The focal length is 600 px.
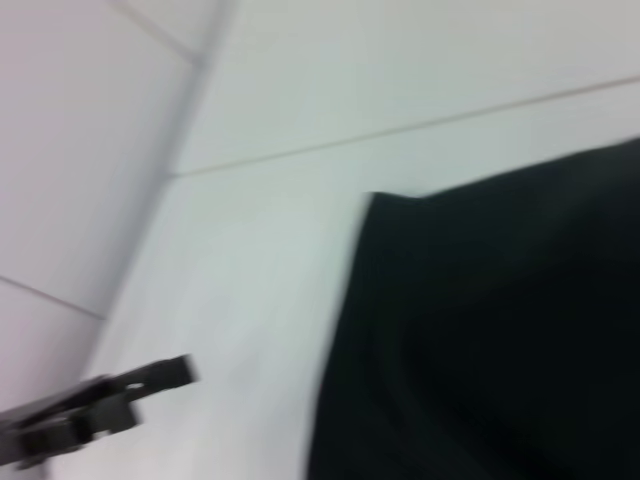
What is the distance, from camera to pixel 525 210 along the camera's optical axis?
14.75 inches

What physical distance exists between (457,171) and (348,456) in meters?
0.206

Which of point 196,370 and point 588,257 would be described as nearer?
point 588,257

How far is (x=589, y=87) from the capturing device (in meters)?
0.380

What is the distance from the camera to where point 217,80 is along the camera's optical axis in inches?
31.23

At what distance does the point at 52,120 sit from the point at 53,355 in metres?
0.299

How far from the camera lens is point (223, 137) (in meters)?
0.713

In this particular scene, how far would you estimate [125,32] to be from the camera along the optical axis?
826 millimetres

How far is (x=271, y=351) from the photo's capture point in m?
0.489

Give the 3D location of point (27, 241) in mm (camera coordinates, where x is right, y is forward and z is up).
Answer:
(-369, 755, 1)

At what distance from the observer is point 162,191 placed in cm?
78.1

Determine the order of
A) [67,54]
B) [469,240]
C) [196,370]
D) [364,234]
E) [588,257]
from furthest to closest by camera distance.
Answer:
[67,54] → [196,370] → [364,234] → [469,240] → [588,257]

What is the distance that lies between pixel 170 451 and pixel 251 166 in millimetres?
289

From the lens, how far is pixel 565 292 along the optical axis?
0.332m

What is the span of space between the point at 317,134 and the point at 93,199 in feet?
1.253

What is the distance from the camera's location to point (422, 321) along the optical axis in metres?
0.388

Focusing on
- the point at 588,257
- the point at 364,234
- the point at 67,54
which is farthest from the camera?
the point at 67,54

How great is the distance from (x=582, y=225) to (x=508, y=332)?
2.85 inches

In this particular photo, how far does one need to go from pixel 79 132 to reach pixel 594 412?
2.315ft

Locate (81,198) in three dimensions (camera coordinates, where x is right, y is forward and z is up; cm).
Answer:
(-31.9, 79.6, 5.7)

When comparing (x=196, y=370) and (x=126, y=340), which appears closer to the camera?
(x=196, y=370)

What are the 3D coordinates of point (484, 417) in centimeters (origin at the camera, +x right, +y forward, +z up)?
(8.7, 33.6, -9.7)
